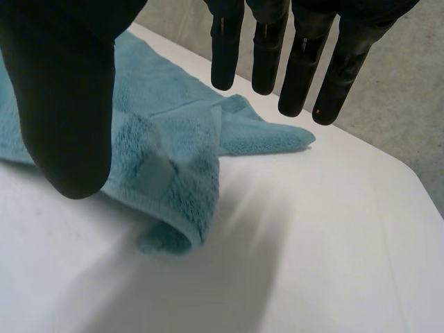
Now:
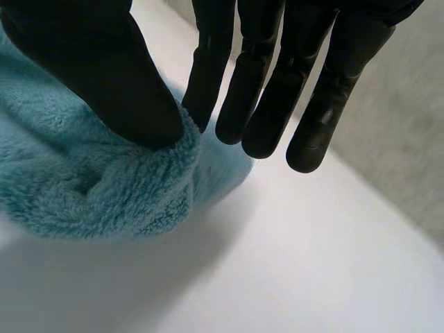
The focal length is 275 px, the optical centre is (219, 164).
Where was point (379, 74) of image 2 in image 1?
out of view
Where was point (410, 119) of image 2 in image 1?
out of view
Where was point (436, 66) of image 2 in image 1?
out of view
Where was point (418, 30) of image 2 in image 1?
out of view
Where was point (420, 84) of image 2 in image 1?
out of view
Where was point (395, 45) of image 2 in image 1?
out of view
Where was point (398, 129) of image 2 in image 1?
out of view
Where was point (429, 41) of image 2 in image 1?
out of view
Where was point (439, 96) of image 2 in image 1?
out of view
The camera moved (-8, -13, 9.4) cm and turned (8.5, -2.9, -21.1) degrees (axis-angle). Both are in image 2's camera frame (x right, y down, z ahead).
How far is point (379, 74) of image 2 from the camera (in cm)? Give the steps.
In image 1: out of view, so can't triangulate
Depth by eye ≈ 53.7 cm
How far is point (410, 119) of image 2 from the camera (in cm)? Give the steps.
In image 1: out of view, so can't triangulate
Depth by eye ≈ 51.8 cm
